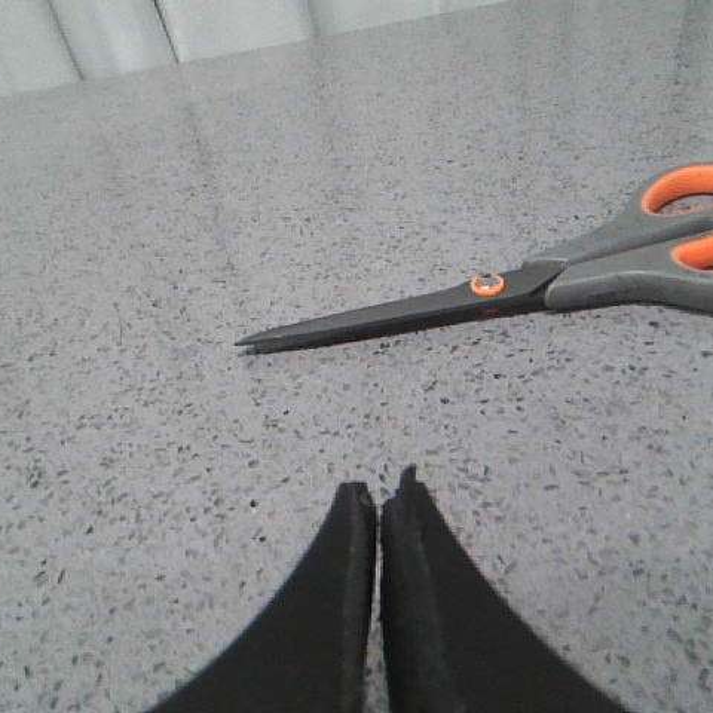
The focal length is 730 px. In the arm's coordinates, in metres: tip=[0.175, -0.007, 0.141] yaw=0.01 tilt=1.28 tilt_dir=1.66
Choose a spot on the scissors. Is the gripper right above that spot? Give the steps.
Scissors: at (652, 256)
Where the gripper would land: (422, 667)
Gap right in the picture: about 0.077 m
Gap up in the picture: about 0.121 m
Picture right, in the arm's axes = (cos(yaw), sin(yaw)) = (cos(0.01), sin(0.01)) = (1.000, 0.010)
Picture up, in the arm's axes = (-sin(yaw), cos(yaw)) = (-0.010, 1.000)
Move = gap right * picture right + gap up * picture up = 0.077 * (1.000, 0.010) + 0.121 * (-0.010, 1.000) = (0.076, 0.122) m
Goal = tip + move = (0.175, -0.007) + (0.076, 0.122) = (0.251, 0.115) m
Length of the move = sqrt(0.076^2 + 0.122^2) = 0.144 m
Lined up (within 0.02 m)? 0.144 >= 0.02, so no
